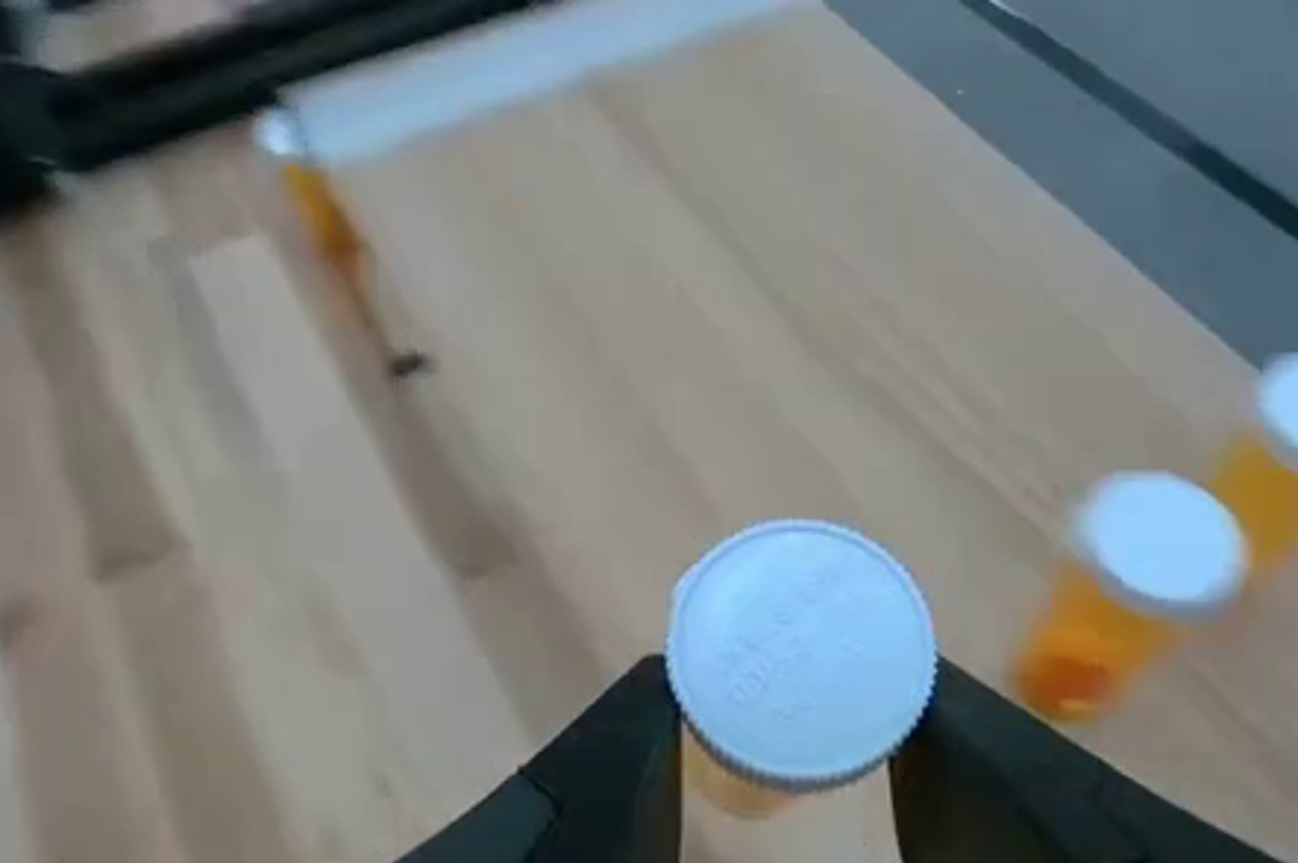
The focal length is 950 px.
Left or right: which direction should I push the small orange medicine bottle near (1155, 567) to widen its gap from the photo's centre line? Right
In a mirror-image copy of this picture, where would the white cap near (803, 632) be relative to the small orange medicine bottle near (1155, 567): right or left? Right
